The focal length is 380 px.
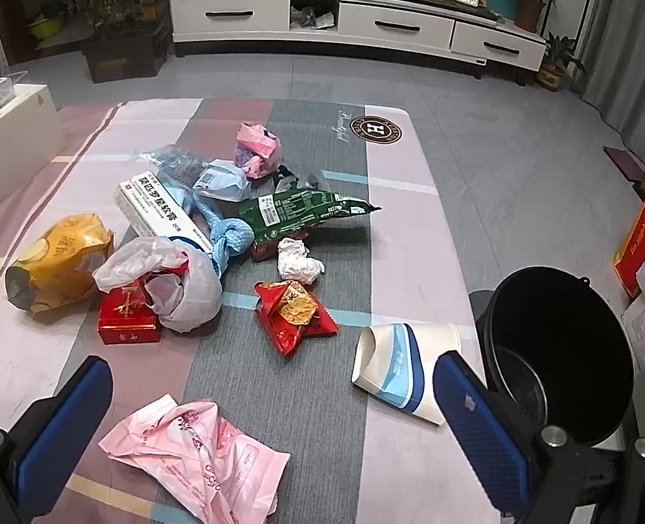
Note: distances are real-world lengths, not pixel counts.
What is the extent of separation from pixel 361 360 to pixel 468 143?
130.9cm

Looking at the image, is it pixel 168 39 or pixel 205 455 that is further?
pixel 168 39

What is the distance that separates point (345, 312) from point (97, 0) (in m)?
2.116

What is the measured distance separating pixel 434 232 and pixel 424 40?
1.706 meters

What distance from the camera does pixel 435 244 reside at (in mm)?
432

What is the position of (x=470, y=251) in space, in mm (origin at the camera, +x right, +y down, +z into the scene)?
(419, -27, 1023)

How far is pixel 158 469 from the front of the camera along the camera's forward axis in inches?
8.58

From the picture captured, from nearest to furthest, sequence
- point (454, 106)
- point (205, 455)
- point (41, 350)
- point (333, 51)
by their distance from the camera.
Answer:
point (205, 455) < point (41, 350) < point (454, 106) < point (333, 51)

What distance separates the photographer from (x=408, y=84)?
1667 mm

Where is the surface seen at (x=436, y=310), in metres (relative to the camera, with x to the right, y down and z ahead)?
(0.117, 0.049, 0.376)

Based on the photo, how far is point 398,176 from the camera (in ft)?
1.661

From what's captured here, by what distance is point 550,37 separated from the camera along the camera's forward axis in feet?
5.835

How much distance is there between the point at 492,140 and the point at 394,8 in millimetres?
813

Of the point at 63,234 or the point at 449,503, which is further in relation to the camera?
the point at 63,234

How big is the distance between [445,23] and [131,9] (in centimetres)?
164.8

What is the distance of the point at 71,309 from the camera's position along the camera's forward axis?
32.8 cm

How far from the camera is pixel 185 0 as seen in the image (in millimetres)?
1450

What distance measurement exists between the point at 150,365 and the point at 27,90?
18.01 inches

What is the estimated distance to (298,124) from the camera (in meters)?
0.567

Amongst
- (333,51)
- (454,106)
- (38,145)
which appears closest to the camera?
(38,145)

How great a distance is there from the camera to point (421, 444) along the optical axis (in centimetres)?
28.9

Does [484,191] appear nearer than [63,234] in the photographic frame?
No

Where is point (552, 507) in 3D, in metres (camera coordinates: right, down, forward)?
(0.044, 0.045, 0.051)
